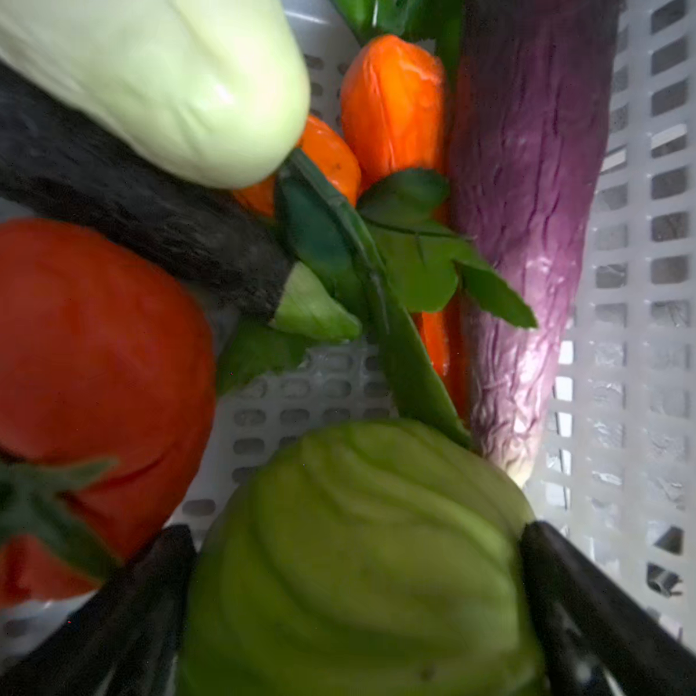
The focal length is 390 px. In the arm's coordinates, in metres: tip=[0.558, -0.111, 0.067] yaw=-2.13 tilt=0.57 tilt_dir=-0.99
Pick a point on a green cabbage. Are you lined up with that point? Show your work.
Green cabbage: pixel (352, 573)
Where the gripper would land: (355, 551)
Offset right in the image ≈ -0.006 m
Offset up in the image ≈ 0.008 m (measured parallel to the ground, though from here the point appears below the landing spot)
Image right, in the arm's axes = (cos(yaw), sin(yaw)) = (cos(-2.13), sin(-2.13)) = (-0.531, -0.848)
Image up, in the arm's axes = (-sin(yaw), cos(yaw)) = (0.848, -0.531)
Move = offset right × image right + offset up × image up = -0.006 × (-0.531, -0.848) + 0.008 × (0.848, -0.531) = (0.010, 0.001) m
Target = tip + move = (0.558, -0.111) + (0.010, 0.001) = (0.568, -0.110) m
Distance to move = √(0.010² + 0.001²) = 0.010 m
Lined up (within 0.02 m)? 0.010 < 0.02, so yes
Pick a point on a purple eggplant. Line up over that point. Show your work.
Purple eggplant: pixel (522, 211)
Where the gripper would land: (355, 551)
Offset right in the image ≈ 0.043 m
Offset up in the image ≈ 0.079 m
Image right, in the arm's axes = (cos(yaw), sin(yaw)) = (cos(-2.13), sin(-2.13)) = (-0.531, -0.848)
Image up, in the arm's axes = (-sin(yaw), cos(yaw)) = (0.848, -0.531)
Move = offset right × image right + offset up × image up = 0.043 × (-0.531, -0.848) + 0.079 × (0.848, -0.531) = (0.044, -0.078) m
Target = tip + move = (0.558, -0.111) + (0.044, -0.078) = (0.602, -0.189) m
Distance to move = √(0.044² + (-0.078)²) = 0.090 m
Lined up to begin with (within 0.02 m)? 0.090 ≥ 0.02, so no
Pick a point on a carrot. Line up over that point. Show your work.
Carrot: pixel (393, 102)
Where the gripper would land: (355, 551)
Offset right in the image ≈ 0.014 m
Offset up in the image ≈ 0.110 m
Image right, in the arm's axes = (cos(yaw), sin(yaw)) = (cos(-2.13), sin(-2.13)) = (-0.531, -0.848)
Image up, in the arm's axes = (-sin(yaw), cos(yaw)) = (0.848, -0.531)
Move = offset right × image right + offset up × image up = 0.014 × (-0.531, -0.848) + 0.110 × (0.848, -0.531) = (0.086, -0.070) m
Target = tip + move = (0.558, -0.111) + (0.086, -0.070) = (0.644, -0.181) m
Distance to move = √(0.086² + (-0.070)²) = 0.111 m
Lined up to begin with (within 0.02 m)? 0.111 ≥ 0.02, so no
